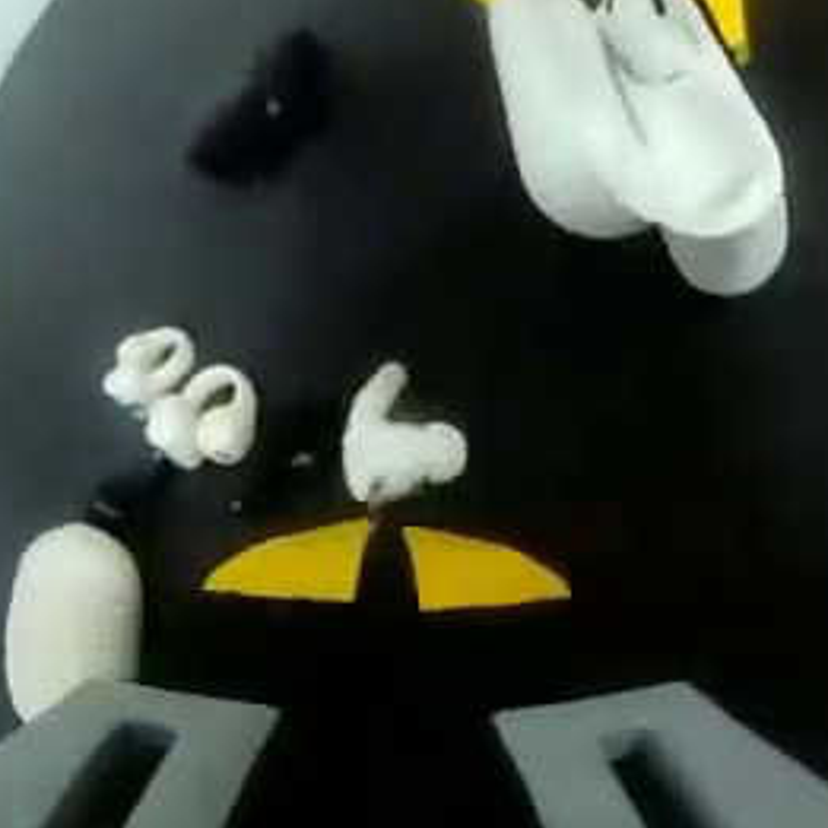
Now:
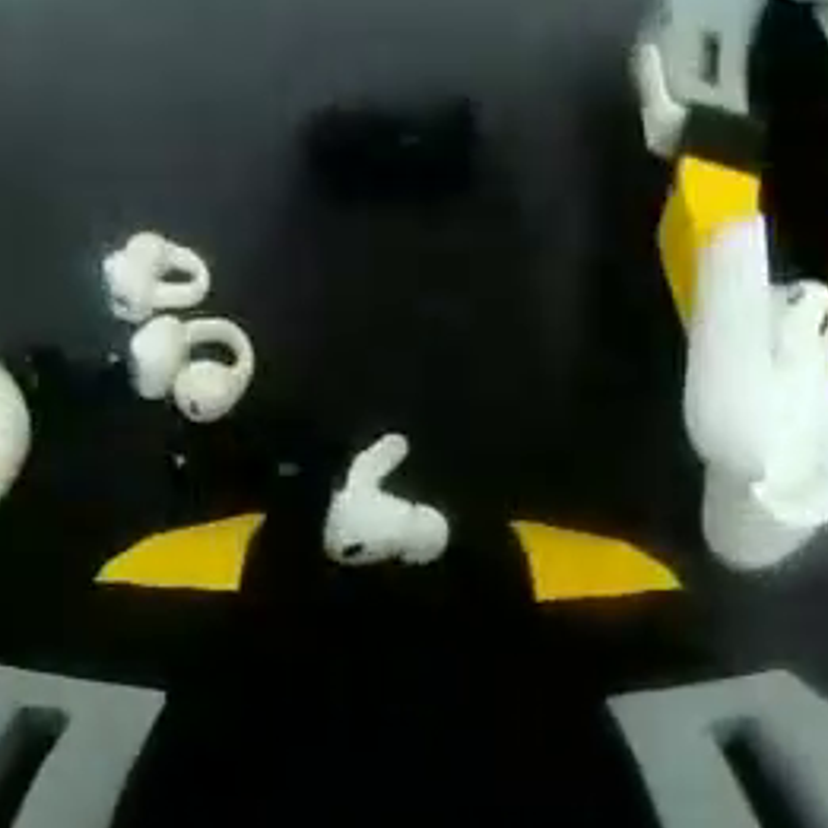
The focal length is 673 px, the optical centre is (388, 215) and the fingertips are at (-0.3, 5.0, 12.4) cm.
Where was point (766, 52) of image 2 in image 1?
out of view
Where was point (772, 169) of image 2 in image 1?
out of view
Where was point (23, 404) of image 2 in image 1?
[112, 538]
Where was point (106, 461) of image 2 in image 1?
[194, 534]
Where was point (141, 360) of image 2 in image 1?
[163, 445]
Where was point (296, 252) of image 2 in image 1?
[238, 265]
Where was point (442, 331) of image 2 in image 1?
[376, 247]
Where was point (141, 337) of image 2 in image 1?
[152, 427]
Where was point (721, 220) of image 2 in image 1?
out of view
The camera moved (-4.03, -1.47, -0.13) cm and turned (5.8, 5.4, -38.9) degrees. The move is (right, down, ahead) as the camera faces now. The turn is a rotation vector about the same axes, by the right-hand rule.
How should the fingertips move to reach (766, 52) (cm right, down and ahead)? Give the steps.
Same point in image 1: out of view, so can't triangulate
Depth by eye ≈ 17.3 cm
Right of the camera ≈ 11.2 cm
Down from the camera ≈ -4.9 cm
Offset = (right, down, depth) − fingertips = (11.2, -4.9, 17.3) − (-0.3, 5.0, 12.4) = (11.5, -9.9, 4.9) cm
Between the fingers? no
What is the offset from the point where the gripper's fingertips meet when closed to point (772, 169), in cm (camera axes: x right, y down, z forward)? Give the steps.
Same point in image 1: out of view, so can't triangulate
Depth by eye ≈ 14.7 cm
Right of the camera ≈ 9.5 cm
Down from the camera ≈ -1.1 cm
Offset = (right, down, depth) − fingertips = (9.5, -1.1, 14.7) − (-0.3, 5.0, 12.4) = (9.8, -6.1, 2.3) cm
Between the fingers? no
